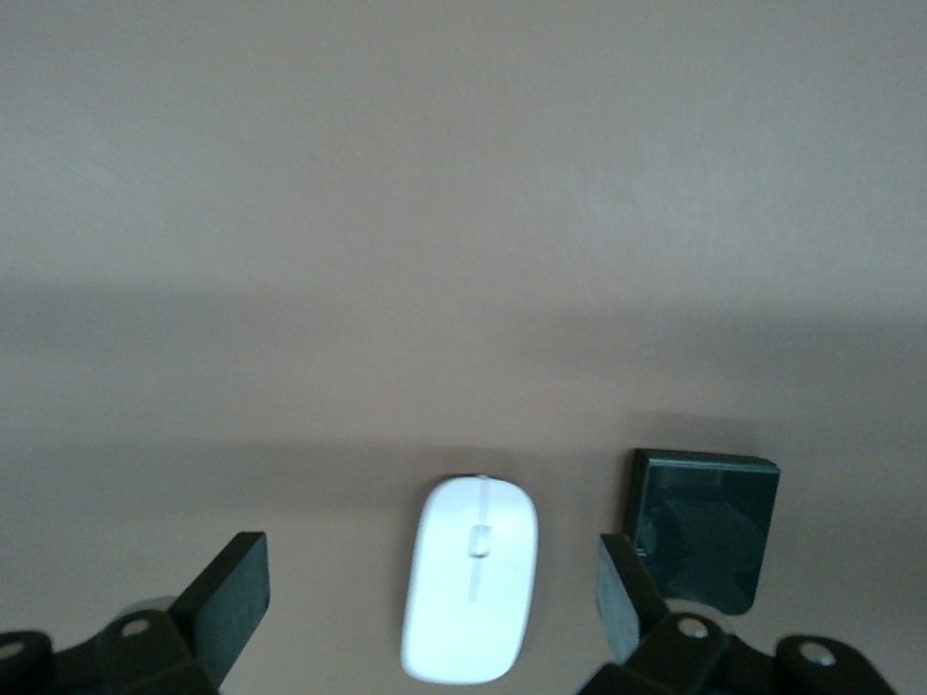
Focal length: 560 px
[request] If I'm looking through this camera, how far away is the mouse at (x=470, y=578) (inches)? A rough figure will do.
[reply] 10 inches
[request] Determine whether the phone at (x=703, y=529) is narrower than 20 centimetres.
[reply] yes
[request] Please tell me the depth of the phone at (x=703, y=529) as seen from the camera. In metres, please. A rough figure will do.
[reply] 0.27 metres
